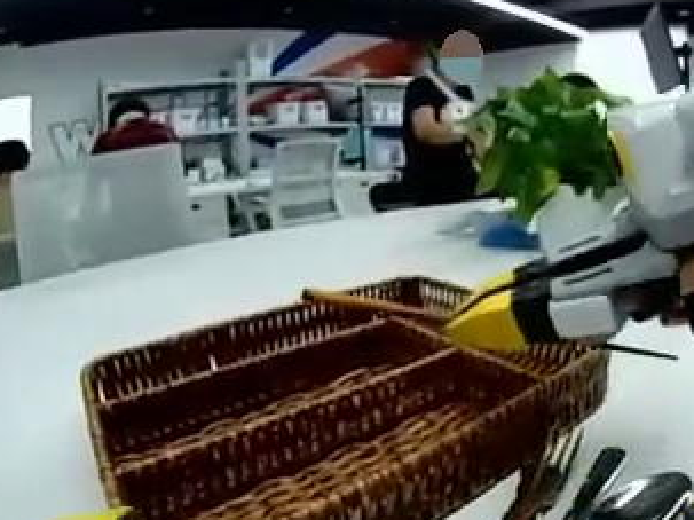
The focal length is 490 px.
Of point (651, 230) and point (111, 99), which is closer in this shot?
point (651, 230)

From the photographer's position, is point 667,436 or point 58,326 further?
point 58,326

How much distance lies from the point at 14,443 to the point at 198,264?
0.600 meters

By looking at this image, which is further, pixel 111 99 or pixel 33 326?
pixel 111 99

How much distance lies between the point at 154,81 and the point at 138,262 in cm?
450.4

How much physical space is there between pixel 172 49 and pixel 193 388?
533.9 centimetres

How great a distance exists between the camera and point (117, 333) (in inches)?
22.03

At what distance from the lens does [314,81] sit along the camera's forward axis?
5374 mm

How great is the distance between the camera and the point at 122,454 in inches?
11.53

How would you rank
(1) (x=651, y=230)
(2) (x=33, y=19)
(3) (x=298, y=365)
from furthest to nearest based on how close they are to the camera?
(2) (x=33, y=19) > (3) (x=298, y=365) > (1) (x=651, y=230)

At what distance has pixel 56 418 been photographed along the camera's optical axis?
1.177 feet

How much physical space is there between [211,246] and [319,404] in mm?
844

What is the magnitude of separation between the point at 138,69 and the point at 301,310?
513.5 centimetres

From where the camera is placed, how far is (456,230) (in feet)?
3.486

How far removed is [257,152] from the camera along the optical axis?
5367mm

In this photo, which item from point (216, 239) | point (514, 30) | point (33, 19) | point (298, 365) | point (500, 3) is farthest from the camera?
point (514, 30)

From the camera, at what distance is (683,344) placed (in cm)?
41.1

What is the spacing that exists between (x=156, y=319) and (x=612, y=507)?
55.9 cm

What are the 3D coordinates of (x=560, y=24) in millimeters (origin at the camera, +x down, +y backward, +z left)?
(-2761, -4709, -2331)

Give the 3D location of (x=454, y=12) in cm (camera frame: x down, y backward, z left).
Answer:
(-305.6, -531.3, -123.4)

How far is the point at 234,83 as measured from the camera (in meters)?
5.101

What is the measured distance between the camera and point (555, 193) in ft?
2.432

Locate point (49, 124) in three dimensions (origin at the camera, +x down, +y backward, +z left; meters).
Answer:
(-1.439, -4.163, 3.045)
